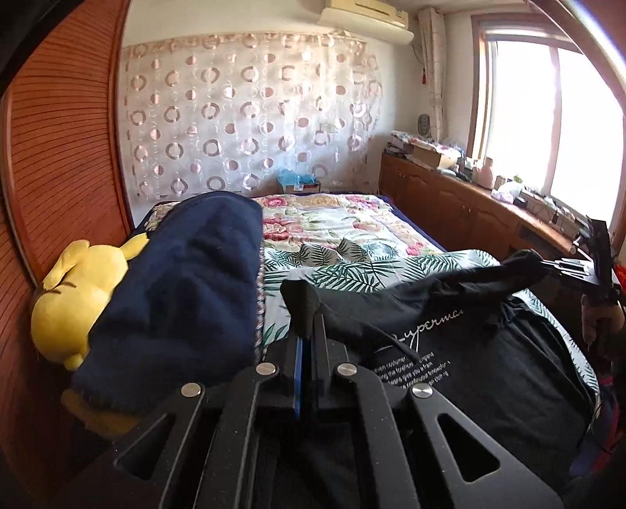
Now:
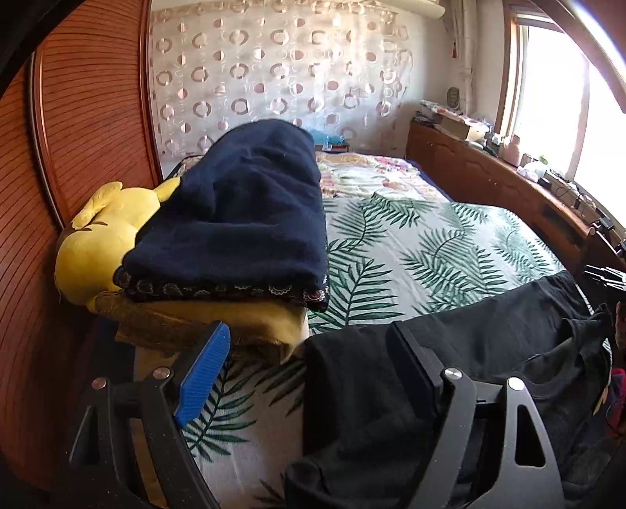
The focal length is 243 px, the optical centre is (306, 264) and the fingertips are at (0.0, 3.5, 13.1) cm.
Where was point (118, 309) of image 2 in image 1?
[81, 412]
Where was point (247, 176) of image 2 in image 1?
[178, 283]
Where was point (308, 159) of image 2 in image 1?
[246, 247]
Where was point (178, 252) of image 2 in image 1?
[116, 378]
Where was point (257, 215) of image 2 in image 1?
[186, 330]
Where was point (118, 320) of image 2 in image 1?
[82, 420]
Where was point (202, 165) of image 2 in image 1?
[136, 274]
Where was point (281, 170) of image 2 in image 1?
[216, 267]
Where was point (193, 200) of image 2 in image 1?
[125, 319]
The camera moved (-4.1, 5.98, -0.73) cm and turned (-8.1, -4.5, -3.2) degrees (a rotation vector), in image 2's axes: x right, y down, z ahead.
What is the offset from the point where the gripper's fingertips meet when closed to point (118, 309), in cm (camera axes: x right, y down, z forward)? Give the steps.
In image 1: (81, 412)
Lens distortion: too large to triangulate
Depth by eye ~ 13.8 cm
Right of the camera ~ -14.0 cm
Down from the camera ~ 3.3 cm
Offset = (right, down, depth) - fingertips = (-14.0, 3.3, 13.8) - (0.0, 3.5, 13.1) = (-14.0, -0.2, 0.7) cm
Is that point where the fingertips would close? no
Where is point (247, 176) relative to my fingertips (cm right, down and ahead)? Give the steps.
In image 1: (178, 283)
Lens distortion: too large to triangulate
Depth by eye ~ 19.8 cm
Right of the camera ~ -5.2 cm
Down from the camera ~ -7.7 cm
Offset = (right, down, depth) - fingertips = (-5.2, -7.7, 19.8) - (0.0, 3.5, 13.1) = (-5.2, -11.2, 6.7) cm
Is that point where the fingertips would close? no
